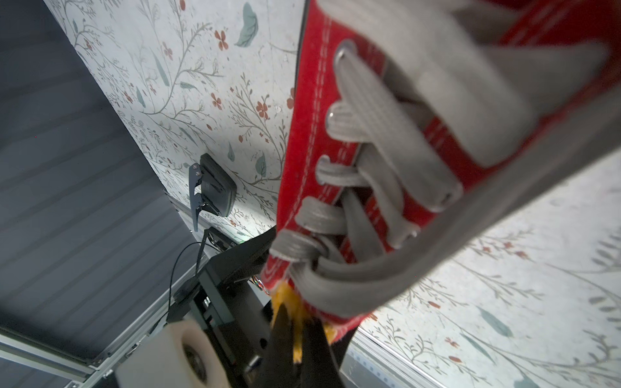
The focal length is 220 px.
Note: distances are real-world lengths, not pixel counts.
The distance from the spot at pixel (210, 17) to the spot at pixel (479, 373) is 33.0 cm.
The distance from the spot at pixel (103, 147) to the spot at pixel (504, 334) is 65.4 cm.
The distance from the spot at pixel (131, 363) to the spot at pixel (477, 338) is 21.3 cm.
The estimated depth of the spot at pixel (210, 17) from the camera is 13.9 cm.
